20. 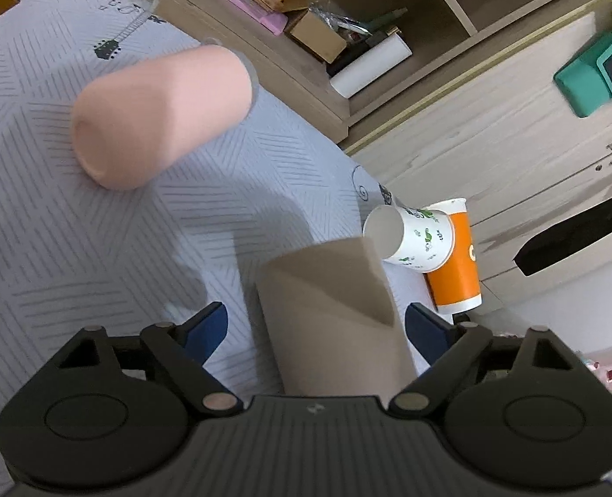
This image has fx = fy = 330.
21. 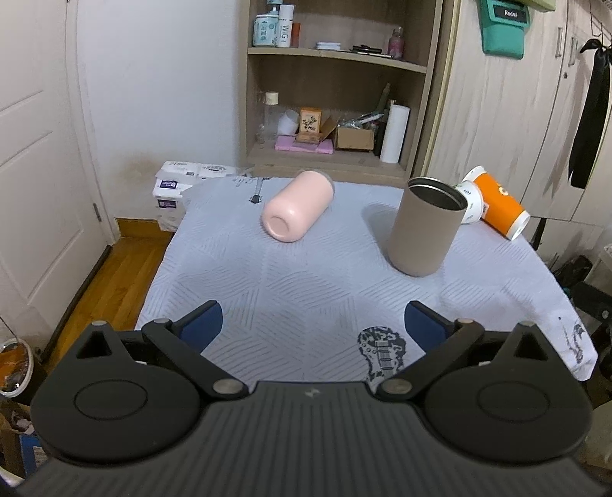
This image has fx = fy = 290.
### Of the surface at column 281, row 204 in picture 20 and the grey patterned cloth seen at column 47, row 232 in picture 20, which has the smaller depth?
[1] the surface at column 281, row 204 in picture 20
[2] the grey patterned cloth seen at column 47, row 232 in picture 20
2

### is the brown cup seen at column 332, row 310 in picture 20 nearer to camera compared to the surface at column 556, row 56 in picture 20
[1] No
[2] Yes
2

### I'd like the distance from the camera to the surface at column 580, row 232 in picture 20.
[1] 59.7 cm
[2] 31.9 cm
1

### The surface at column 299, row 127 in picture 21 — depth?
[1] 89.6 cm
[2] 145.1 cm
1

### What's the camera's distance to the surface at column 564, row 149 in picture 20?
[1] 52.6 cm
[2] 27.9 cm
1

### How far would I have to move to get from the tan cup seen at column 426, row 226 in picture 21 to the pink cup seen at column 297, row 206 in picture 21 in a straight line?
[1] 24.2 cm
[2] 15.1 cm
2

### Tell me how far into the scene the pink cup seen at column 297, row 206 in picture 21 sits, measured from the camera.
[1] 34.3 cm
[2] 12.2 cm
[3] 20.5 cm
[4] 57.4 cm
1

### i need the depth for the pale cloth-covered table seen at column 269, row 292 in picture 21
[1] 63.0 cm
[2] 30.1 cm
2

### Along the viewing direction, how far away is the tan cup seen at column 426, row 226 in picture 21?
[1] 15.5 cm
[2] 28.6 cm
2

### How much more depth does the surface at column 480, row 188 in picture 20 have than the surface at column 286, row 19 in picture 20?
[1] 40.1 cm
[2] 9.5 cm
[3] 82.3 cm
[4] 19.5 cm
2

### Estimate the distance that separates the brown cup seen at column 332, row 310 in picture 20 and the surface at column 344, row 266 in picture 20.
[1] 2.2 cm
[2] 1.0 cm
1

